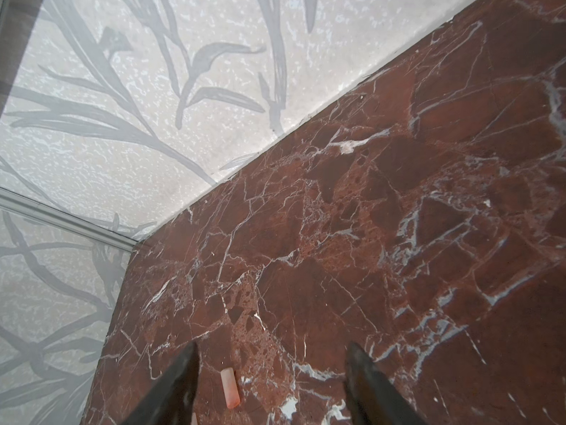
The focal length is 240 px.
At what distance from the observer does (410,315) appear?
21.3 cm

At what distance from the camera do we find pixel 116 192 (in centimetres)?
57.8

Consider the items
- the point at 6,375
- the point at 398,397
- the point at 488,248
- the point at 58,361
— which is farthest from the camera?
the point at 58,361

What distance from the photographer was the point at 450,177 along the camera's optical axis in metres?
0.242

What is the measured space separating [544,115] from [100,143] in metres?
0.646

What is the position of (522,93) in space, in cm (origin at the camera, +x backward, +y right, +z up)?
(-23.5, 21.7, 10.1)

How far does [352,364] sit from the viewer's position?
0.280 ft

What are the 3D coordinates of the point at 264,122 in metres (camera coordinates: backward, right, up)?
(-0.462, -0.038, 0.161)

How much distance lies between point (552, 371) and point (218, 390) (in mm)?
311

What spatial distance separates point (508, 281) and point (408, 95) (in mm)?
221

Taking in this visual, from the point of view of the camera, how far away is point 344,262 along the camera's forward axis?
0.270 m

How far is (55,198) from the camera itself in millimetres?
574

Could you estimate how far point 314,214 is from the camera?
0.325 meters

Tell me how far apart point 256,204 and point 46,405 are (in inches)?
24.59

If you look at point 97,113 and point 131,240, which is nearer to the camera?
point 97,113

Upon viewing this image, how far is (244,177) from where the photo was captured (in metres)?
0.471

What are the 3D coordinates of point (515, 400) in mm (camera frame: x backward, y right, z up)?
(-161, 147, -111)

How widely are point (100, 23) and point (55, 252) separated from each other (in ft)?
1.821

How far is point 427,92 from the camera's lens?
296 millimetres

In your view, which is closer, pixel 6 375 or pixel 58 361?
pixel 6 375

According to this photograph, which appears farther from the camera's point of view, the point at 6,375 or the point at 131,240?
the point at 131,240

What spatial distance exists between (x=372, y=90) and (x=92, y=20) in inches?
15.89

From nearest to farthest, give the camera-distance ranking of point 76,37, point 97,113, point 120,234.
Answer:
point 76,37, point 97,113, point 120,234
